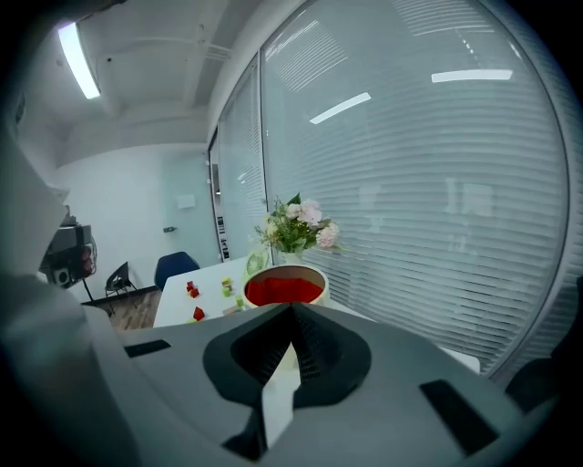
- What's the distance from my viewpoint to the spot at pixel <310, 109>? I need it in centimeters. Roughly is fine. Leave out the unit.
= 42
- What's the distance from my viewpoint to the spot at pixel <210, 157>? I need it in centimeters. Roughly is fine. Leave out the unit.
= 208
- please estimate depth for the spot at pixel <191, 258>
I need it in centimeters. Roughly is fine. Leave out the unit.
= 120
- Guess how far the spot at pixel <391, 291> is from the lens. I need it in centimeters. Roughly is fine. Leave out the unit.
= 34
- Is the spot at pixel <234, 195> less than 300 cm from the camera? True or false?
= true
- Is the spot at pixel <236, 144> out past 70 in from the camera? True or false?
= false
